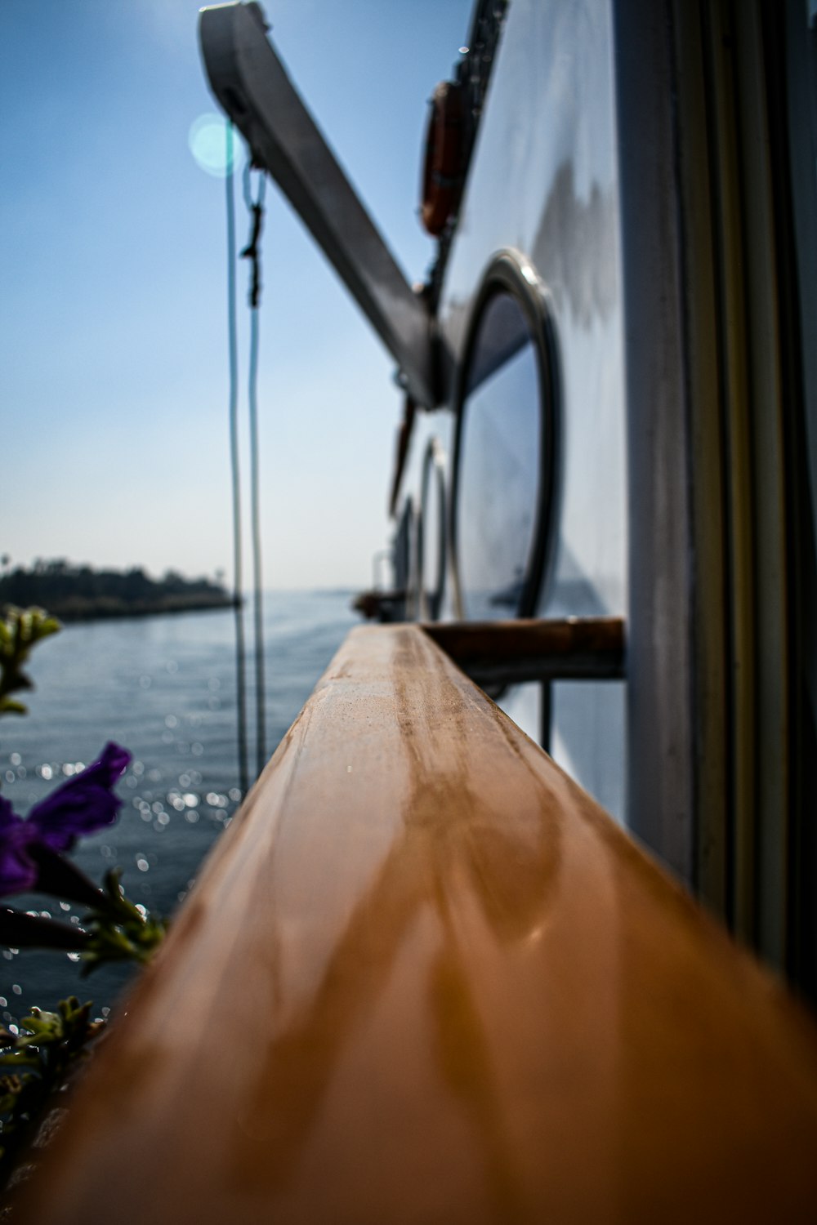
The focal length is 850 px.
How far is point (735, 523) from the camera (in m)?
1.080
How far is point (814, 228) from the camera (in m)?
1.004
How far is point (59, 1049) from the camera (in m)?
0.564
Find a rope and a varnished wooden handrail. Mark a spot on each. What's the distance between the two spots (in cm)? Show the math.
Rope: pixel (235, 505), depth: about 220.3 cm
Varnished wooden handrail: pixel (534, 648), depth: about 121.8 cm
Difference in the image plane: about 71.2 cm
Depth difference = 220.3 - 121.8 = 98.5 cm
Straight-line distance = sqrt(difference in the image plane^2 + depth difference^2) = sqrt(71.2^2 + 98.5^2) = 121.5 cm
